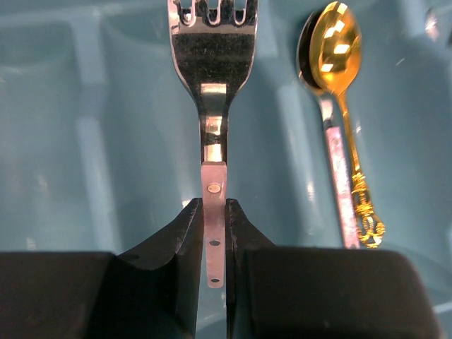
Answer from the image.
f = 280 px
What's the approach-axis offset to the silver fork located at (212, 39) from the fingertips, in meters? 0.015
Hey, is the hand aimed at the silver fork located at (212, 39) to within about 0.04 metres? nope
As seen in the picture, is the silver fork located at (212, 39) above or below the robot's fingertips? above
